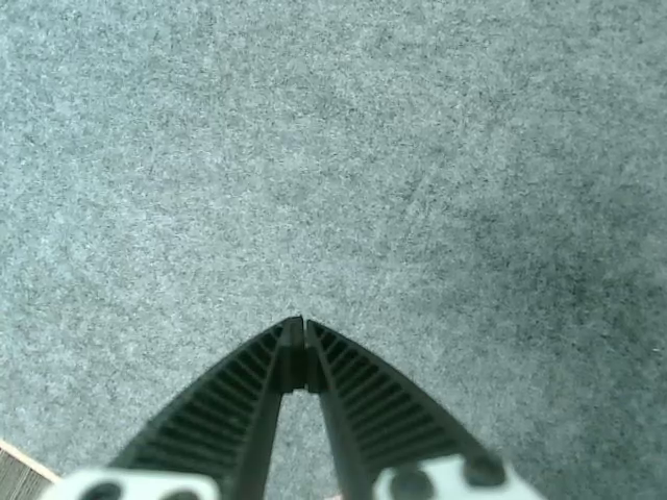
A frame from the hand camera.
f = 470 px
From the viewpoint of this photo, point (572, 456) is 24.4 centimetres away.
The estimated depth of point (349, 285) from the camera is 25.7 centimetres.
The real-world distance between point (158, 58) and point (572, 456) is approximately 31.4 centimetres.
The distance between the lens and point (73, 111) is 27.5 centimetres.
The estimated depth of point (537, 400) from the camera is 24.7 centimetres.
